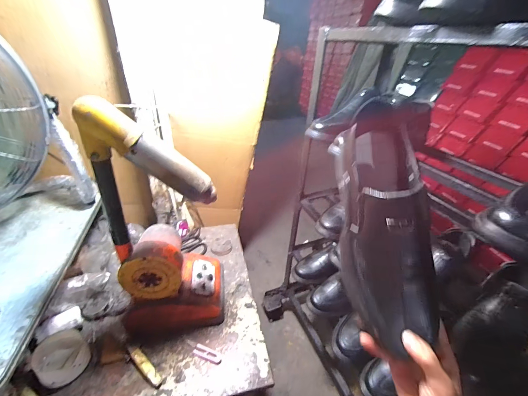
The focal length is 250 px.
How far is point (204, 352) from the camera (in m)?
0.581
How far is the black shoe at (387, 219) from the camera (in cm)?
28.8
